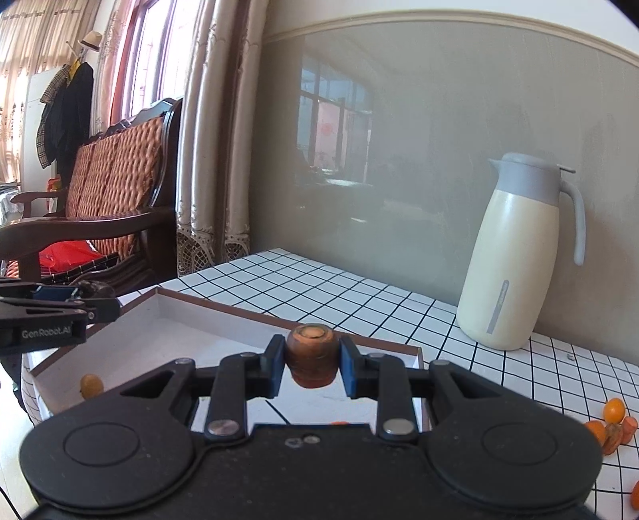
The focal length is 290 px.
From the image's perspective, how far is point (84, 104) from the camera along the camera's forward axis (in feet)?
4.706

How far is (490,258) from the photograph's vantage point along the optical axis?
0.358 m

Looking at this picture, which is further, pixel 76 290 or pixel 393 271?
pixel 393 271

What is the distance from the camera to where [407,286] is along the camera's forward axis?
572mm

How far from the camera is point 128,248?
2.570 ft

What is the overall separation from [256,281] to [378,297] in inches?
8.52

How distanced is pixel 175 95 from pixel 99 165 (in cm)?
50.4

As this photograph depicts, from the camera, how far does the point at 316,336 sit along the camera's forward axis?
133mm

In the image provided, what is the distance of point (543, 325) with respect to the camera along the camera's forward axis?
1.382 ft

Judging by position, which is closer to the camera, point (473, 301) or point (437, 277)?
point (473, 301)

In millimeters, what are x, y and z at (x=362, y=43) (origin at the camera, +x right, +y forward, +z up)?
(106, 492, 490)

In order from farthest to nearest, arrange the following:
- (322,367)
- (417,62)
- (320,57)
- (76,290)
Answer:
(320,57) → (417,62) → (76,290) → (322,367)

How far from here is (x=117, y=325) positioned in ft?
0.957

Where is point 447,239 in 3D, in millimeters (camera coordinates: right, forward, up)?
(248, 506, 60)

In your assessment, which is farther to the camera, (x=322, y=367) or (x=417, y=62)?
(x=417, y=62)

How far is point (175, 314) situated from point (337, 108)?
0.513 meters

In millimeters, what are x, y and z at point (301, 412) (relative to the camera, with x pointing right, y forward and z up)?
(-10, 257, -131)

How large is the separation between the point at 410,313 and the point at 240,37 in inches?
28.80

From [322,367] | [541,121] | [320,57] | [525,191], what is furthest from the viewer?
[320,57]

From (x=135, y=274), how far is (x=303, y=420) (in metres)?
0.731

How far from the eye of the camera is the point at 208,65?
54.7 cm

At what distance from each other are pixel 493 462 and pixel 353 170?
1.970ft

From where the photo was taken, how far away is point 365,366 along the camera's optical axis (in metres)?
0.102
